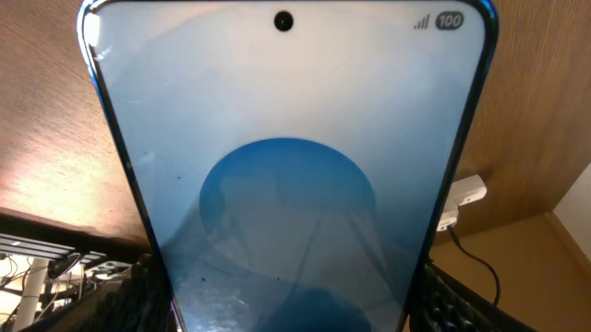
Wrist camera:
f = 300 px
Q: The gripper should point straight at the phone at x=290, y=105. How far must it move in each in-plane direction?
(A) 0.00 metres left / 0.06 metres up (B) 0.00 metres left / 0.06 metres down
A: (A)
